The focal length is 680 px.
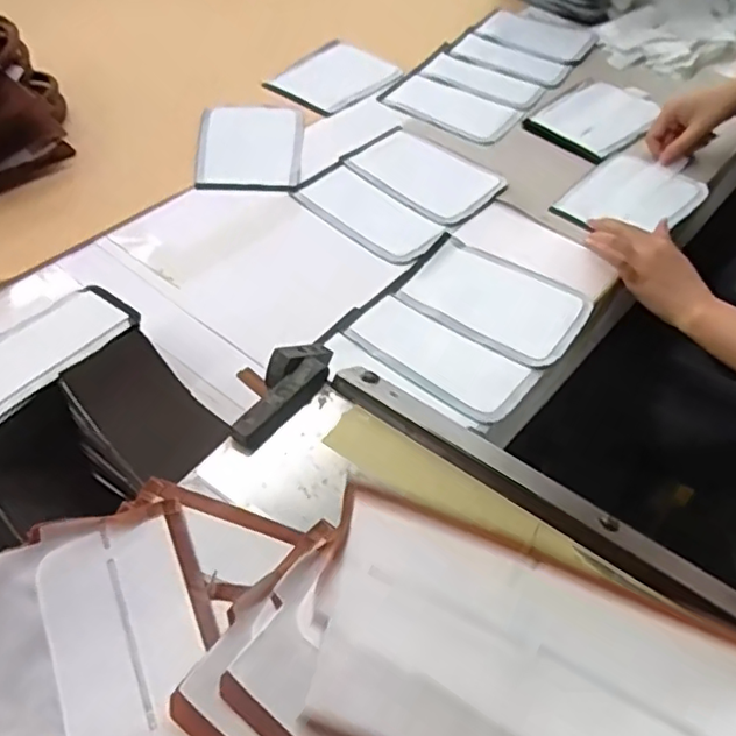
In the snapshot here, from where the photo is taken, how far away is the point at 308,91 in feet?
3.147

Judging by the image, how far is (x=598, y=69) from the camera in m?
1.063

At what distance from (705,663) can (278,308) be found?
0.565 metres

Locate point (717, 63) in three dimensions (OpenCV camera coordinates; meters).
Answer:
(0.550, -0.478, 1.067)

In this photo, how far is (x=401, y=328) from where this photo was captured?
68.4 cm

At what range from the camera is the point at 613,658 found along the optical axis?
0.750ft

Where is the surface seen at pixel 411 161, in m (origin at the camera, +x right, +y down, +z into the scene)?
(0.056, -0.263, 0.865)

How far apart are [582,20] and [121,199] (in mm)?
820

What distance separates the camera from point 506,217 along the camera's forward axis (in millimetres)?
814

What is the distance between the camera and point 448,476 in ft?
1.447

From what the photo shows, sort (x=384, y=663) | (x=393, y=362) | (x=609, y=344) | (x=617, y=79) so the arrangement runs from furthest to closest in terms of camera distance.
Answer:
1. (x=617, y=79)
2. (x=609, y=344)
3. (x=393, y=362)
4. (x=384, y=663)

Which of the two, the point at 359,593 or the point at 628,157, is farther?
the point at 628,157

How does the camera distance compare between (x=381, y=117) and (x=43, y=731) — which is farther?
(x=381, y=117)

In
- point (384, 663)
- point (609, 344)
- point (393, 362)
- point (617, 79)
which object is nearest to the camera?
point (384, 663)

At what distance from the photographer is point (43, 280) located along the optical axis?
71.4 centimetres

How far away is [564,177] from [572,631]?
73.5cm

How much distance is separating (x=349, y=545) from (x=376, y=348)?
342mm

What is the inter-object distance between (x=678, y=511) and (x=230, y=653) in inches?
33.08

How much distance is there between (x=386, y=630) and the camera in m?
0.317

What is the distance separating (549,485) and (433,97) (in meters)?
0.707

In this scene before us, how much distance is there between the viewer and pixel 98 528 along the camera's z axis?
37.6 centimetres

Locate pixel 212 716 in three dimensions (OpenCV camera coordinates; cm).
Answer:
(-7.5, 16.9, 32.9)
